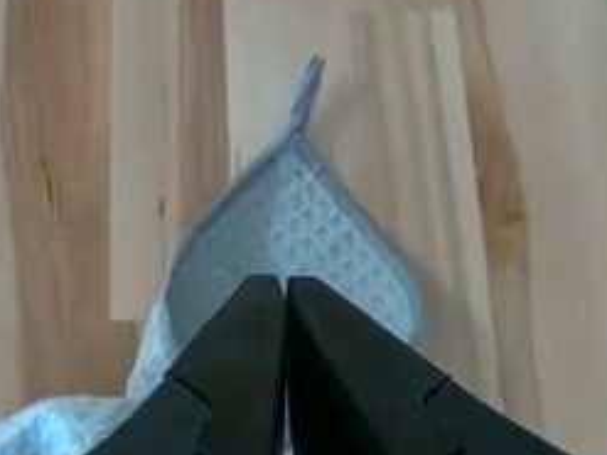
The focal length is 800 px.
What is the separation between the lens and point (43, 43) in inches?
11.92

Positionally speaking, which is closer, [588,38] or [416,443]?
[416,443]

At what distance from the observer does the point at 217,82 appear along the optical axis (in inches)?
11.85

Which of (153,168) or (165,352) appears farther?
(153,168)

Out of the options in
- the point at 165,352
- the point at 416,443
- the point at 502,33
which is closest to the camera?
the point at 416,443

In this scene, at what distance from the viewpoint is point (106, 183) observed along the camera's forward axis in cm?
29.1

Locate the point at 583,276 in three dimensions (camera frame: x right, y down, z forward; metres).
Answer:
(0.096, 0.017, 0.289)

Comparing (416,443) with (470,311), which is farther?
(470,311)

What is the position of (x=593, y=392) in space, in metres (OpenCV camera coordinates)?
(0.096, 0.054, 0.280)

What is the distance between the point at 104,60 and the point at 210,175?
0.064m

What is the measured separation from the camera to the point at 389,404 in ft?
0.231

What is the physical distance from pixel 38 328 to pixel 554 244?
0.607 ft

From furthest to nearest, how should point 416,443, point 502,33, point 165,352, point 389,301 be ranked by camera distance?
point 502,33, point 389,301, point 165,352, point 416,443

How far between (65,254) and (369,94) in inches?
5.03

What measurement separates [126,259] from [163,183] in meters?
0.031

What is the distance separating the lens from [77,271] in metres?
0.284

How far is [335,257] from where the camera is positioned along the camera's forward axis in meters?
0.282

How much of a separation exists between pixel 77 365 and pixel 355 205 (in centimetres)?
11.4

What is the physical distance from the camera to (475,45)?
0.307 meters

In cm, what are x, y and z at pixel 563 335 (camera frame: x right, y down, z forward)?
(8.7, 3.6, 28.4)

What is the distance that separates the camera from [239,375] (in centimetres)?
7.5

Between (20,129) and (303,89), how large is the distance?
0.109 m

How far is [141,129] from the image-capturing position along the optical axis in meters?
0.296
